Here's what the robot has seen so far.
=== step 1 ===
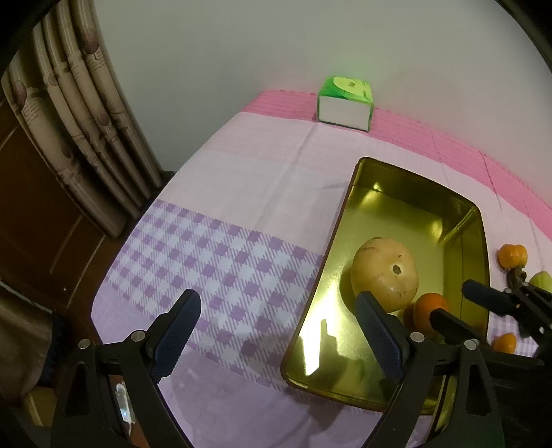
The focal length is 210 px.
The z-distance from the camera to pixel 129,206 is 33.0 inches.
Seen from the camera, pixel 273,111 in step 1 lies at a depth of 14.8 inches.
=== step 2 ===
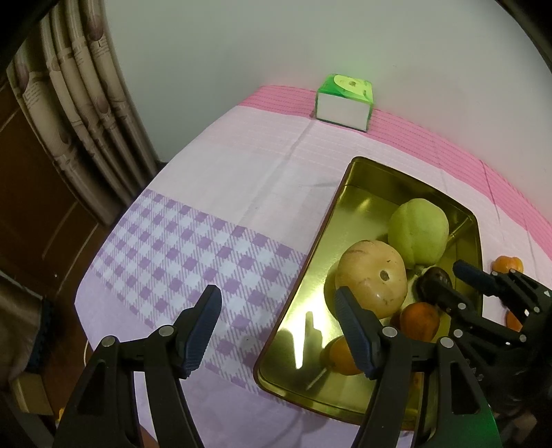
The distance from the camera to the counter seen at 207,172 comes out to 10.4 inches.
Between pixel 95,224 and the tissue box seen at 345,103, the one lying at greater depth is pixel 95,224.
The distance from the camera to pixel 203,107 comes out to 22.4 inches.
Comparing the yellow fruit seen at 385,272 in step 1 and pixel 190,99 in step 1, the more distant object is pixel 190,99 in step 1.
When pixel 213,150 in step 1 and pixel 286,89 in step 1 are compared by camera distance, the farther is pixel 286,89 in step 1.
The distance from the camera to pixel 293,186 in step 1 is 10.2 inches.
